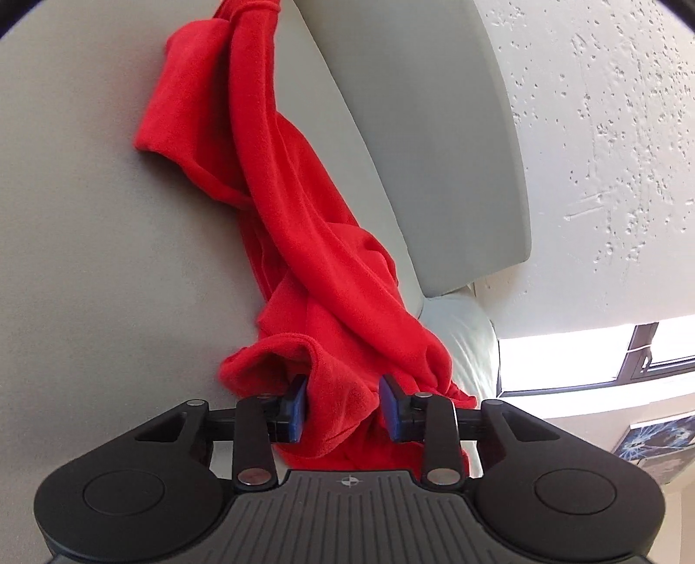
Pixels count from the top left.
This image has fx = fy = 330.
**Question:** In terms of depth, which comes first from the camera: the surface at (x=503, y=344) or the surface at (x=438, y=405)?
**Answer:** the surface at (x=438, y=405)

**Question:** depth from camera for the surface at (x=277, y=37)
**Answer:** 20.3 centimetres

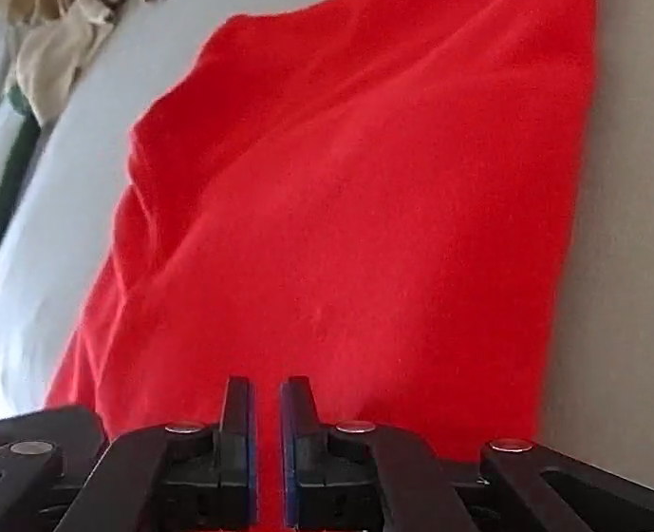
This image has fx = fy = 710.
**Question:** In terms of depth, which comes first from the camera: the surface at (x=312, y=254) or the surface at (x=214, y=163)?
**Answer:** the surface at (x=312, y=254)

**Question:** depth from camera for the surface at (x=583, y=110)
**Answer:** 17.8 centimetres

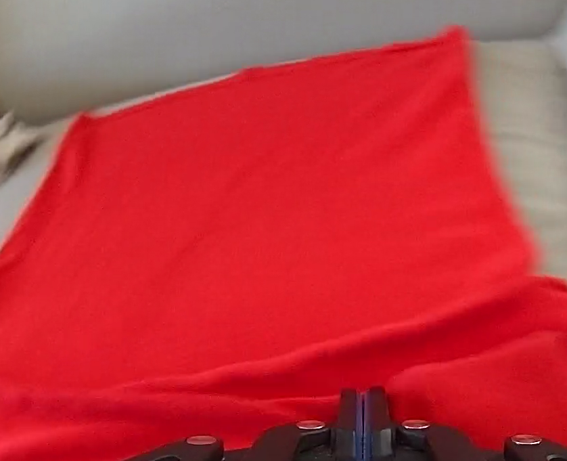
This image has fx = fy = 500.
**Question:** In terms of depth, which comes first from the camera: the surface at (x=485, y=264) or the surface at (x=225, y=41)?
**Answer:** the surface at (x=485, y=264)

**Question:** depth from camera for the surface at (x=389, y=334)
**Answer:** 19.0 centimetres

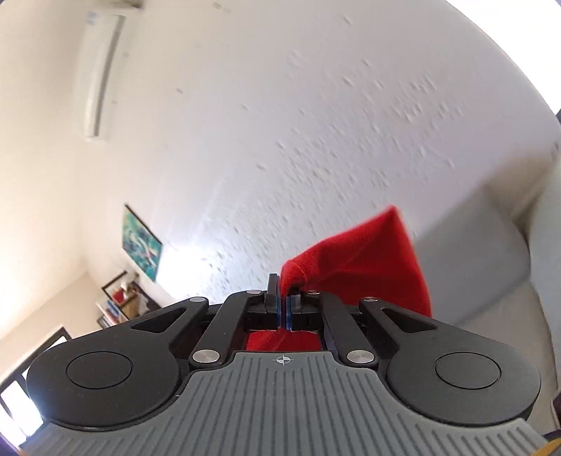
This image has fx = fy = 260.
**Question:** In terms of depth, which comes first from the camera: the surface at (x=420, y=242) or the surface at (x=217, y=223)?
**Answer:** the surface at (x=420, y=242)

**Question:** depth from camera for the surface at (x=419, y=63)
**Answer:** 56.7 centimetres

